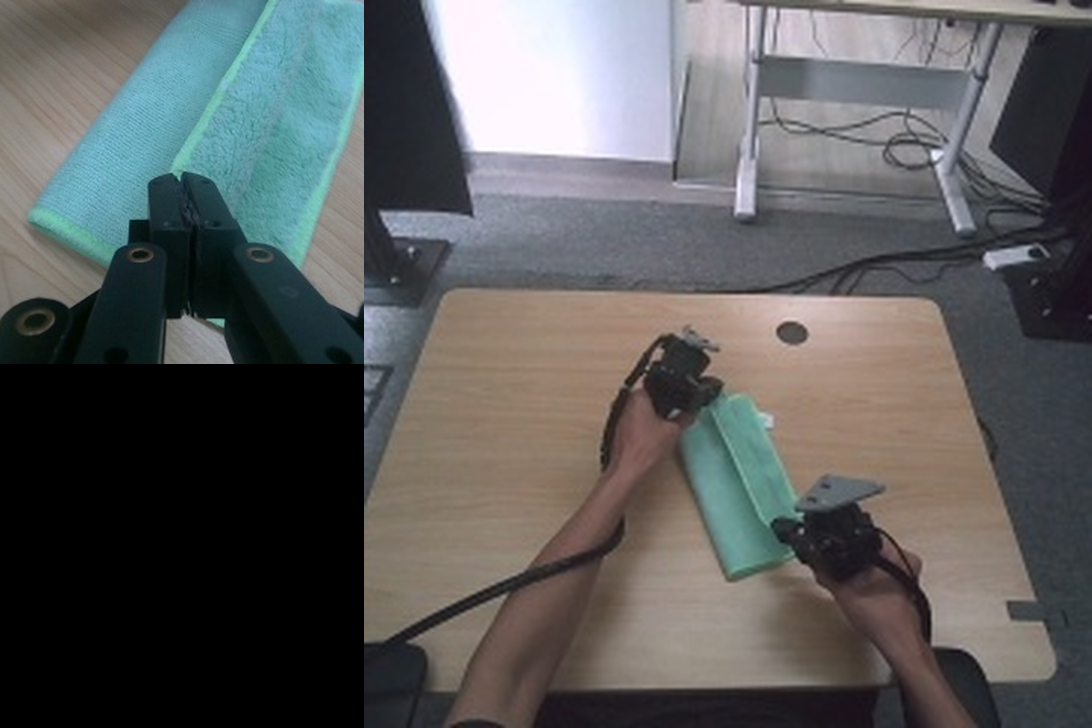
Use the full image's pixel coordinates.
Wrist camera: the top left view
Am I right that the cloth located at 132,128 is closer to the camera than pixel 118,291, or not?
no
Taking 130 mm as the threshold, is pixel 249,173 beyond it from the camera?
yes
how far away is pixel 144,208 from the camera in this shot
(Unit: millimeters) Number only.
160
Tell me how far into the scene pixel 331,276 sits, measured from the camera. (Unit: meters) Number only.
0.157
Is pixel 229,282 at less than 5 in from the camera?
yes
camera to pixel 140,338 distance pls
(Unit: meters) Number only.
0.050
